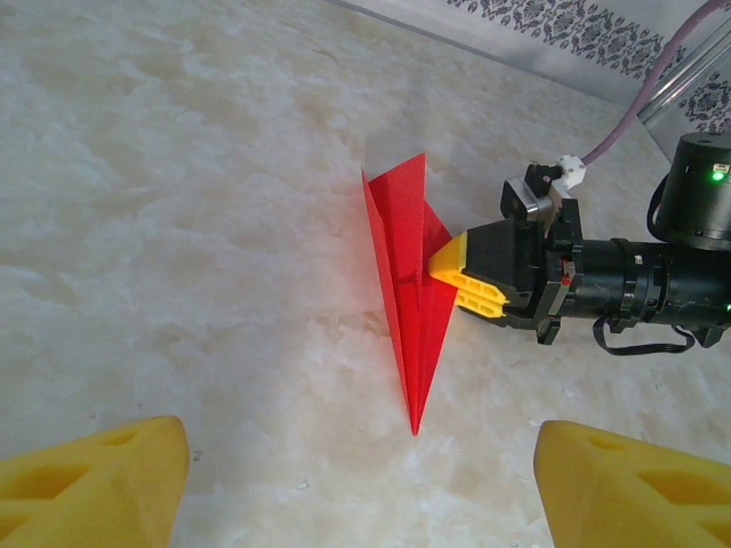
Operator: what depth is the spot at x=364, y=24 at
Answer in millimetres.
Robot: It's 544 mm away.
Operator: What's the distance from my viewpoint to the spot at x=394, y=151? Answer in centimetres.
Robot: It's 43.1 cm away.
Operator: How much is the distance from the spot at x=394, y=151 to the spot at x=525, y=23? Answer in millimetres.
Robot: Best guess: 384 mm.
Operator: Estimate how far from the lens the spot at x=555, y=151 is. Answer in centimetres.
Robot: It's 57.1 cm away.
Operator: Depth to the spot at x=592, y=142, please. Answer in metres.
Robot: That's 0.635 m.
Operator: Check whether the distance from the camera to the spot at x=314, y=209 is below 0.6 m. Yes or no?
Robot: Yes
